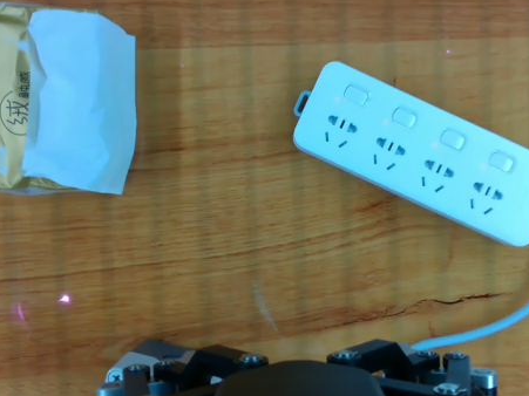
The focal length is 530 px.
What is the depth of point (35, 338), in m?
0.446
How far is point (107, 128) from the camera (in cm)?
40.0
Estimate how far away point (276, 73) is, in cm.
44.6
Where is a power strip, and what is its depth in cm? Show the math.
Pixel: (371, 129)
Opposite edges: (403, 197), (443, 110)
Span in pixels = sqrt((443 - 403)^2 + (197 - 110)^2) = 96 px
True span: about 7.5 cm
Depth = focal length * true span / span in pixels = 530 * 7.5 / 96 = 41.4 cm
